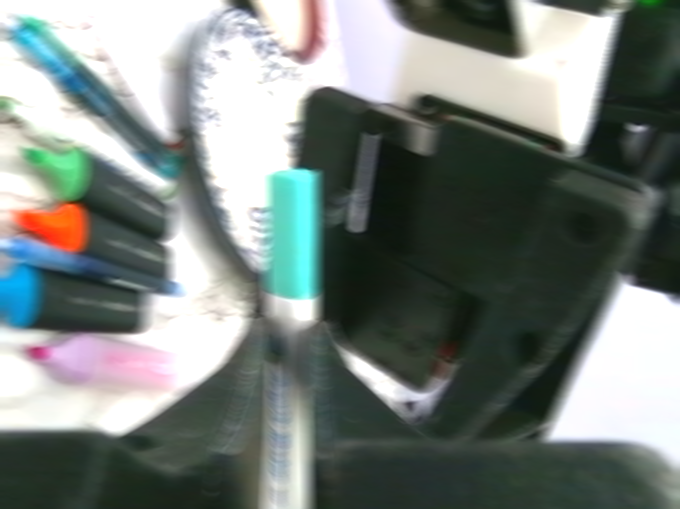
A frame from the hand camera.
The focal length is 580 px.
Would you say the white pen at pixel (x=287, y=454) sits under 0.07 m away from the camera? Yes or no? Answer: no
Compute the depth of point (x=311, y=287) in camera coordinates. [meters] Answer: 0.143 m
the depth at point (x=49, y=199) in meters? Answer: 0.260 m
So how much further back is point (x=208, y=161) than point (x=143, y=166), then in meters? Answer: 0.050 m
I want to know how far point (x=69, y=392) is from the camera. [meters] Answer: 0.252 m
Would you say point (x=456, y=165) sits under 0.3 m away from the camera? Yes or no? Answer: yes
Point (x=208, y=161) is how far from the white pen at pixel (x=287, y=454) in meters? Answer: 0.263 m
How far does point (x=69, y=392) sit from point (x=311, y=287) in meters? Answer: 0.166 m
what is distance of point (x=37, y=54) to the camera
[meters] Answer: 0.260 m
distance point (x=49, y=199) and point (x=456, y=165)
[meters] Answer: 0.192 m
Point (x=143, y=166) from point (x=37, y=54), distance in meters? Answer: 0.083 m
